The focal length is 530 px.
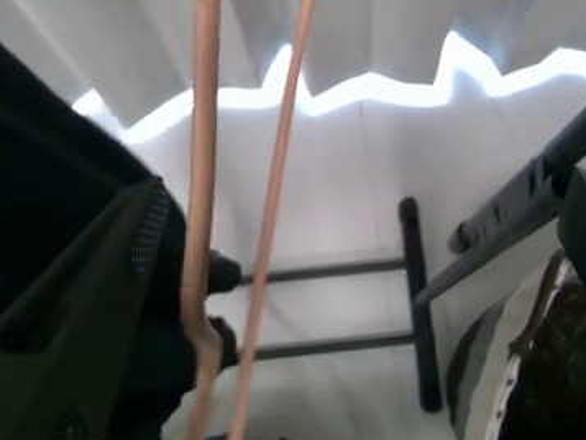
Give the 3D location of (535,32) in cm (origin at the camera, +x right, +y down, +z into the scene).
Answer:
(47.9, -37.0, 99.6)

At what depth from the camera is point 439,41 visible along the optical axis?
1.010 meters

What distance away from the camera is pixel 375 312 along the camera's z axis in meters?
1.051

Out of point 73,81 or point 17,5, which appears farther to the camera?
point 73,81

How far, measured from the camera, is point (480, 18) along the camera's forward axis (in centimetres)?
95.4

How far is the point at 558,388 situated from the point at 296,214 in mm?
592

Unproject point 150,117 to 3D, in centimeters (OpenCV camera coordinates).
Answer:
(-30.3, -22.1, 114.5)

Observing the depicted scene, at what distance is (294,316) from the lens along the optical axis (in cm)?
106.1

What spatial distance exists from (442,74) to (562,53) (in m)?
0.253

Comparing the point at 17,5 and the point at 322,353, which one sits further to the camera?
the point at 322,353

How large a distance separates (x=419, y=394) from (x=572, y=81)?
2.433 ft

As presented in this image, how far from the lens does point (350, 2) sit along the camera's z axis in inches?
34.93

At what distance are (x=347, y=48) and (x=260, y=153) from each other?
284mm

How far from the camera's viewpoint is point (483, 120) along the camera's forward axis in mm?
1107

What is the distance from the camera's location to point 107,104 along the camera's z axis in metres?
1.114

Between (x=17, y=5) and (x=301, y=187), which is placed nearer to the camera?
(x=17, y=5)

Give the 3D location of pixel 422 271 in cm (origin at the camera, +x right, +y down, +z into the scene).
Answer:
(26.1, 10.3, 105.0)

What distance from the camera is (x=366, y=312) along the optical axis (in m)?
1.052

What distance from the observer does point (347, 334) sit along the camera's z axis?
41.15 inches

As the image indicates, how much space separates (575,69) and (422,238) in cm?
49.8

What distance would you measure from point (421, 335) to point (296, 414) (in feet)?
0.923
